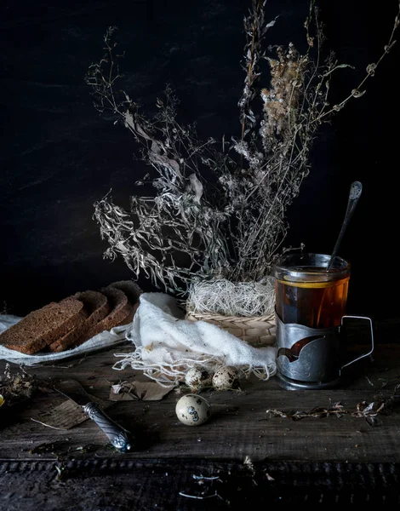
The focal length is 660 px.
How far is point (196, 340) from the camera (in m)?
0.725
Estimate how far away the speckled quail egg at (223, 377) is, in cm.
67.4
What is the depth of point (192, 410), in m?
0.606
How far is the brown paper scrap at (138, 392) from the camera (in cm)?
68.1
